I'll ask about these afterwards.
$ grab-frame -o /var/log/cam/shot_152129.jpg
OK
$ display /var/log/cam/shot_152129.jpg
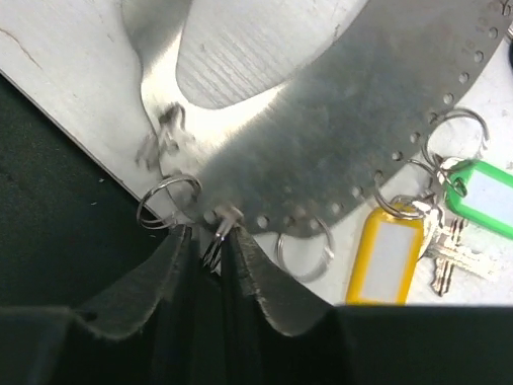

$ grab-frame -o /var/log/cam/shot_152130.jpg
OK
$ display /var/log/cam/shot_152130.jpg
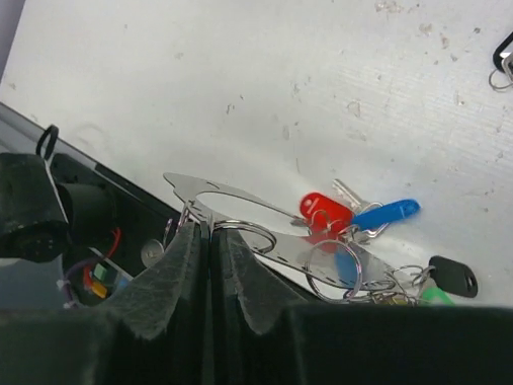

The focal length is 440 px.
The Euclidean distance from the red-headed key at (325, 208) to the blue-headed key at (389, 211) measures 46 mm.
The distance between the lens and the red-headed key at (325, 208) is 343 mm.
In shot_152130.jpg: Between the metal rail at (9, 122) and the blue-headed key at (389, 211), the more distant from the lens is the metal rail.
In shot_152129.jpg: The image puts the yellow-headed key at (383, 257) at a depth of 168 mm.
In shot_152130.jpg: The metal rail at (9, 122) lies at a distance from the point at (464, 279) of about 542 mm.
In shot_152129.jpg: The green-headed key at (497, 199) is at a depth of 176 mm.
